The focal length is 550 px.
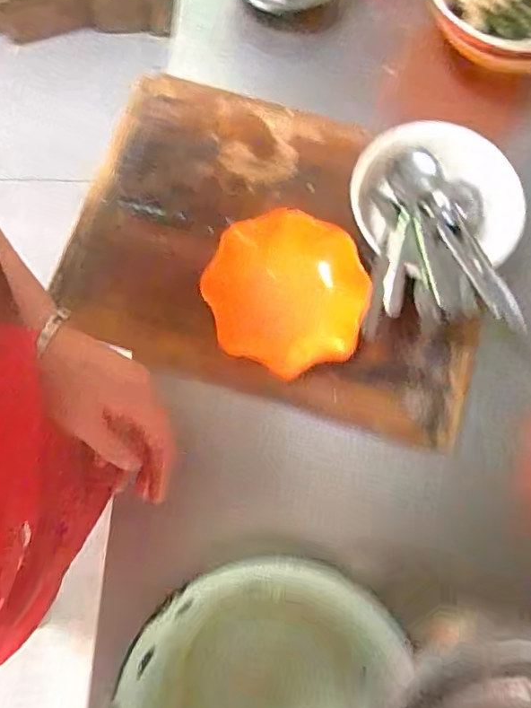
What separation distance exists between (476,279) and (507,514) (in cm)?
32.6

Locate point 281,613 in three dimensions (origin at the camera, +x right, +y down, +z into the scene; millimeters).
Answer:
(14, 242, 538)

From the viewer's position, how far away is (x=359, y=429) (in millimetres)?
543

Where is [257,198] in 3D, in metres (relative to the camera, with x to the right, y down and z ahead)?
(-0.008, -0.163, 0.558)

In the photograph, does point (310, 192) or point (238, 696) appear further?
point (310, 192)

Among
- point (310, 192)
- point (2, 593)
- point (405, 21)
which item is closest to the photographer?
point (2, 593)

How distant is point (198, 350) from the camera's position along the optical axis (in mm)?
537

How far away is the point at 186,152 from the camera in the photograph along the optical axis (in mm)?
570

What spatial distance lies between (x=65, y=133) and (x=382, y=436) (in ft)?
4.451

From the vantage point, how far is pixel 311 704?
0.490 metres

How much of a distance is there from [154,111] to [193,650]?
53.7 cm

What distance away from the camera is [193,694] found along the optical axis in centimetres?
48.9

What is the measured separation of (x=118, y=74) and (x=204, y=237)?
120.3cm

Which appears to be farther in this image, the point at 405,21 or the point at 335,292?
the point at 405,21

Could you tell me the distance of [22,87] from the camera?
4.721ft

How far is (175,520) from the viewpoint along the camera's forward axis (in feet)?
2.268

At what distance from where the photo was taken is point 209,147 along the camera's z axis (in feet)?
1.863

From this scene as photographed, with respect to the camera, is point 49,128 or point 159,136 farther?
point 49,128

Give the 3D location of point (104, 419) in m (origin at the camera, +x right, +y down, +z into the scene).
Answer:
(-0.100, 0.040, 0.341)

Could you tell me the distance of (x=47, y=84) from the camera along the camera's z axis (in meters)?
1.455

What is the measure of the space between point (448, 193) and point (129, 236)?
31.7 cm

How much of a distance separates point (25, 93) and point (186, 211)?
3.957 ft

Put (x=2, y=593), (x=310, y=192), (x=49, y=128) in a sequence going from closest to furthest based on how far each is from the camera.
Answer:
(x=2, y=593) < (x=310, y=192) < (x=49, y=128)
